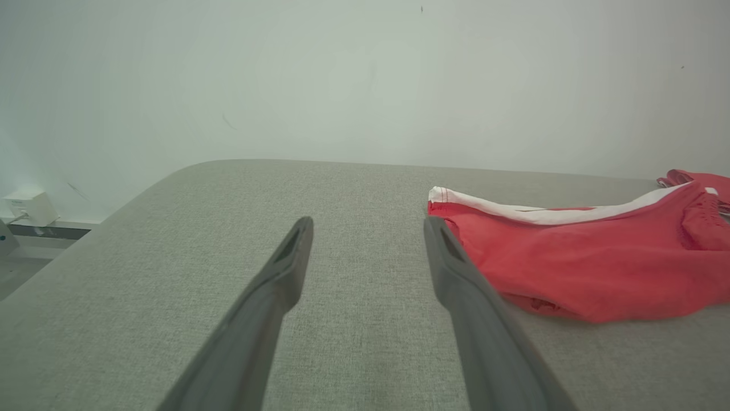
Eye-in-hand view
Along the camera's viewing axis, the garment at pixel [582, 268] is 9 inches out.
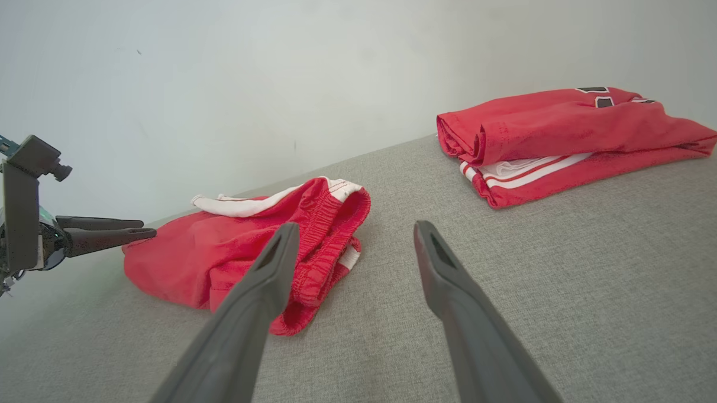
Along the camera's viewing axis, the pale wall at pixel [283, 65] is 21 inches out.
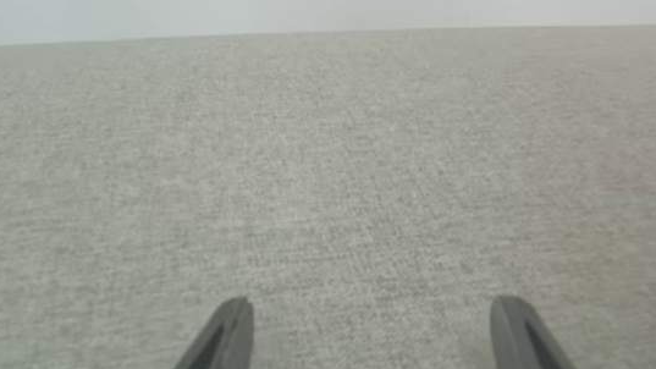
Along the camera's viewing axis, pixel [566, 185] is 6 inches out.
